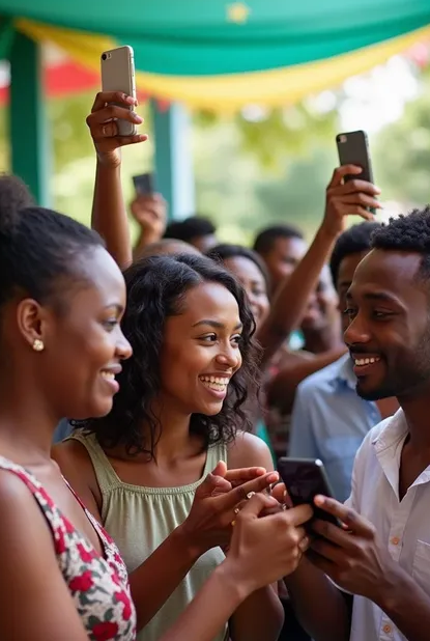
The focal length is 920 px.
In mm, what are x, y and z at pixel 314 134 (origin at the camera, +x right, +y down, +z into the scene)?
(1244, -2327, 11546)

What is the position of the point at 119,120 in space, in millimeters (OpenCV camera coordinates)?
(-285, -597, 2765)

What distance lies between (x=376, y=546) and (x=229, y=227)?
824 inches

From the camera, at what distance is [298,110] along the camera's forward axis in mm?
11674

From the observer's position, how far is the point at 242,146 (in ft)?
36.5

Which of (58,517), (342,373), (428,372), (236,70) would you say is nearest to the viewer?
(58,517)

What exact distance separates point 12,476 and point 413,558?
1.05m

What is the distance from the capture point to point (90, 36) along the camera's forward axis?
5409 millimetres

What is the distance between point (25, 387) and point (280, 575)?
653 millimetres

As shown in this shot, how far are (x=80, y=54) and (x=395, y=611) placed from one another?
14.6ft

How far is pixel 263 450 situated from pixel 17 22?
3627 mm

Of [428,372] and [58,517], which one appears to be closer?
[58,517]

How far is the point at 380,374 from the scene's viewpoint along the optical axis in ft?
7.76

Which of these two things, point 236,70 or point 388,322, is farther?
point 236,70

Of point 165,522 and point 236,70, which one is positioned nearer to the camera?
point 165,522

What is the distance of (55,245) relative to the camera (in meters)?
1.77

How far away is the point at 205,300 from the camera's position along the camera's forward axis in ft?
8.56

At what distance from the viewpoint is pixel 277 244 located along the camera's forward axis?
5165 millimetres

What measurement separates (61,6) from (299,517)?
3.89 m

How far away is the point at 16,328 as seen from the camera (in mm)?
1727

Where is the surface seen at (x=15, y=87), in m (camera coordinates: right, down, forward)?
(-1.27, -1.47, 5.86)

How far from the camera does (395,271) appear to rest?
2.40m

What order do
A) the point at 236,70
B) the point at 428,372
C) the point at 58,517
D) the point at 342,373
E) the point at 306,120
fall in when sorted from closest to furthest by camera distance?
the point at 58,517, the point at 428,372, the point at 342,373, the point at 236,70, the point at 306,120
